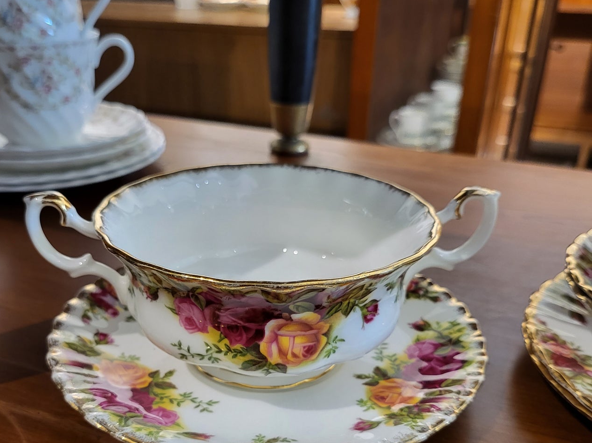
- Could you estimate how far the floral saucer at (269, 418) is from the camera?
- The z-distance from the camera to the floral saucer at (269, 418) is 329 millimeters.
